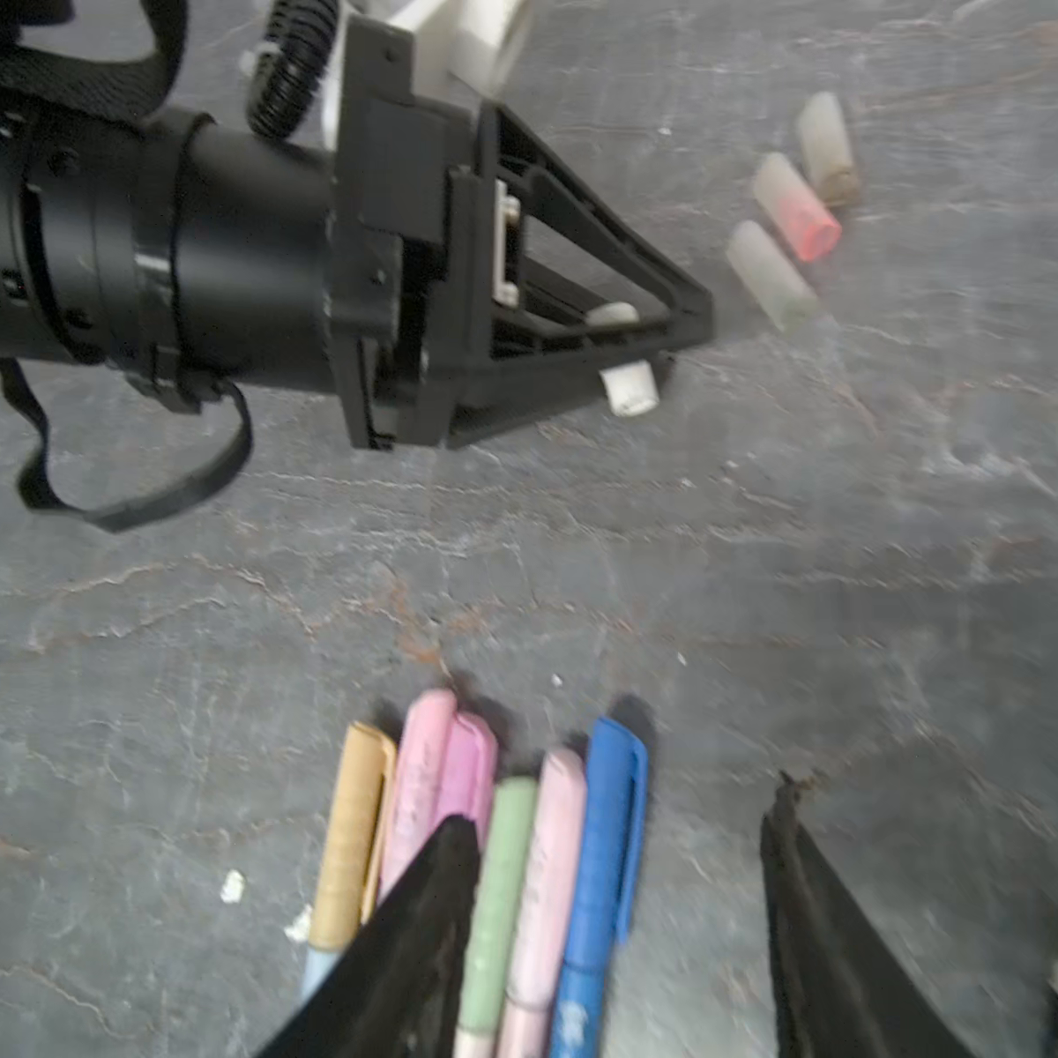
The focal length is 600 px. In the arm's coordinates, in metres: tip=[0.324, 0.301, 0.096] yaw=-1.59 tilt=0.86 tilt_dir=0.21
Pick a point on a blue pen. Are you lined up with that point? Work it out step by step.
Blue pen: pixel (616, 769)
Spot straight below the gripper: (681, 815)
Gap right in the image ≈ -0.016 m
Gap up in the image ≈ 0.012 m
Image right, in the arm's axes = (cos(yaw), sin(yaw)) = (cos(-1.59), sin(-1.59)) = (-0.019, -1.000)
Image up, in the arm's axes = (-sin(yaw), cos(yaw)) = (1.000, -0.019)
Move = gap right · image right + gap up · image up = -0.016 · (-0.019, -1.000) + 0.012 · (1.000, -0.019) = (0.012, 0.016) m
New position = tip + move = (0.324, 0.301) + (0.012, 0.016) = (0.336, 0.317) m
Distance to move = √(0.012² + 0.016²) = 0.02000 m
Lined up (within 0.02 m)? 0.02000 ≥ 0.02, so no
